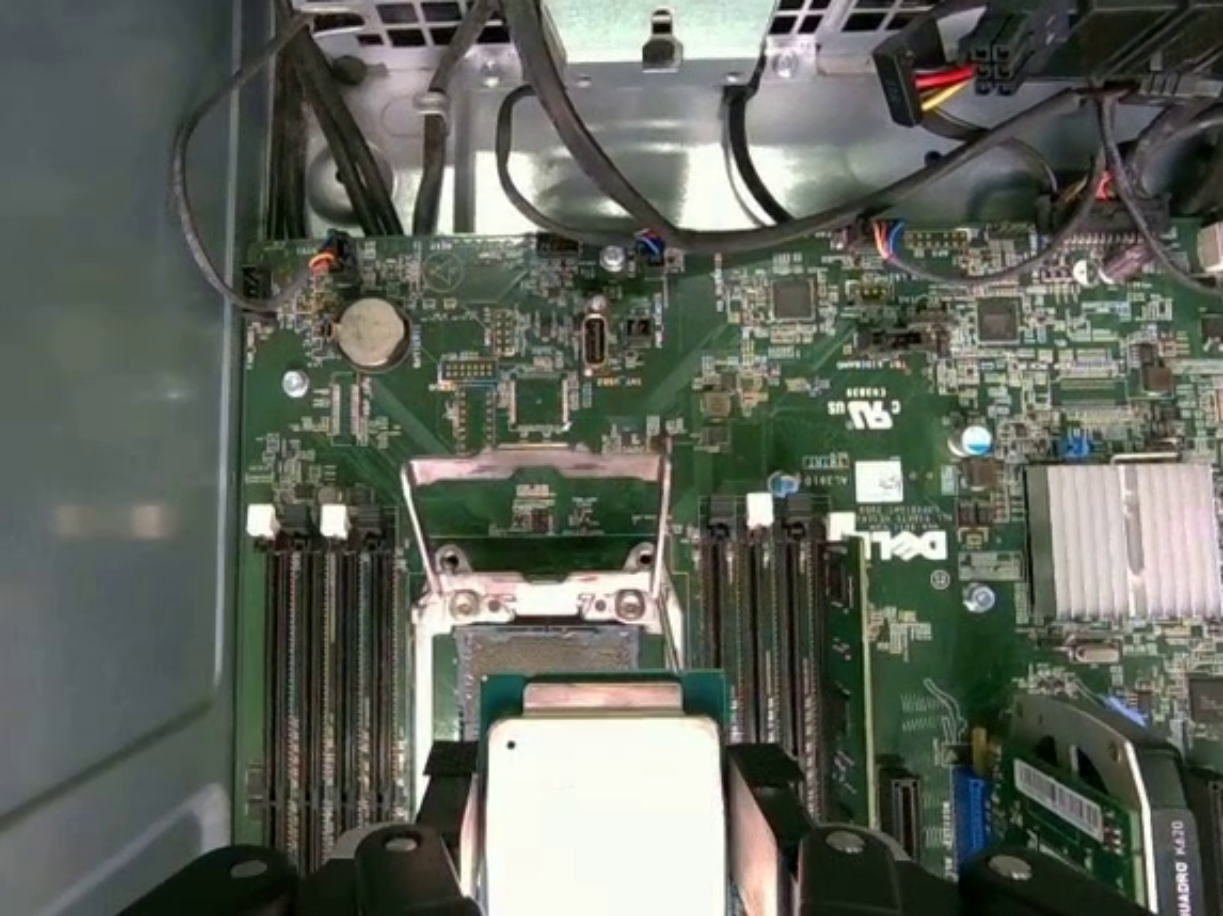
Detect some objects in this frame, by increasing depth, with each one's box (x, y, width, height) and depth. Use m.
1. silver heatsink: [1027, 463, 196, 158], 0.225 m
2. black cable: [922, 109, 139, 87], 0.228 m
3. black cable: [1097, 96, 126, 203], 0.231 m
4. black cable: [886, 149, 220, 139], 0.232 m
5. black memory slot: [738, 530, 37, 213], 0.233 m
6. black memory slot: [766, 521, 64, 297], 0.233 m
7. metal CPU socket bracket: [401, 446, 284, 314], 0.233 m
8. black memory slot: [700, 523, 32, 147], 0.236 m
9. black memory slot: [365, 540, 36, 282], 0.240 m
10. black memory slot: [299, 542, 36, 329], 0.241 m
11. green computer motherboard: [237, 233, 986, 642], 0.241 m
12. black memory slot: [265, 547, 32, 307], 0.243 m
13. black cable: [169, 15, 143, 299], 0.247 m
14. black cable: [724, 51, 70, 173], 0.254 m
15. black cable: [290, 36, 113, 201], 0.267 m
16. black cable: [267, 53, 42, 188], 0.270 m

